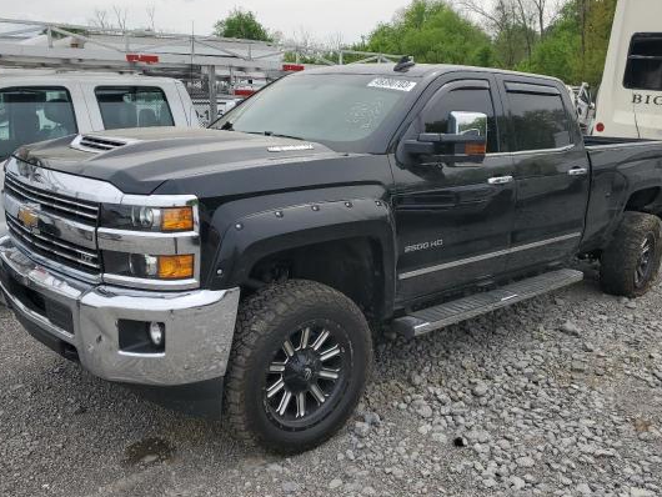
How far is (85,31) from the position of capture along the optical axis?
6910mm

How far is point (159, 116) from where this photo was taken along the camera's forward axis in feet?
18.9

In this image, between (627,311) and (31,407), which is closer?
(31,407)

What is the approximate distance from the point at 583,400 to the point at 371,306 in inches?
55.6

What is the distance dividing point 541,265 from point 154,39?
4.94 meters

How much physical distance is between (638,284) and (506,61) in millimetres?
44247

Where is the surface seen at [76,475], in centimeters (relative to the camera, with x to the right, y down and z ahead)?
(-119, 106, 303)

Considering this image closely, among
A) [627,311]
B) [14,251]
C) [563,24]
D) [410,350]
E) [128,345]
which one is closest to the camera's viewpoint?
[128,345]

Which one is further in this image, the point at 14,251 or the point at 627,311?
the point at 627,311

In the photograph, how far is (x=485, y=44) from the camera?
5173 cm

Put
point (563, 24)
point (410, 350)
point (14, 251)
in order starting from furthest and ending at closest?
point (563, 24) → point (410, 350) → point (14, 251)

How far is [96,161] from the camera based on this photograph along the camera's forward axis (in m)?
2.94

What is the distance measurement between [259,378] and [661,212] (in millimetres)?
4705

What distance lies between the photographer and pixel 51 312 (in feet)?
9.76

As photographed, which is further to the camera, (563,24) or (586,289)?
(563,24)

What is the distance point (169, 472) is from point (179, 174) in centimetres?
141

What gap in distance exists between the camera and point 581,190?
481 centimetres

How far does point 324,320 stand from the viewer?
123 inches

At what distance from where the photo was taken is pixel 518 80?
14.7 feet

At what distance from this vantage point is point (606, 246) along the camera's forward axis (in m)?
5.56

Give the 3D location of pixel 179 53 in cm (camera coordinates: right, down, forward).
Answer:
(-161, -208, 680)

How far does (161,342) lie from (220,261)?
415mm

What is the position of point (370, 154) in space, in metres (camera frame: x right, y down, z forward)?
(0.21, -0.50, 3.41)
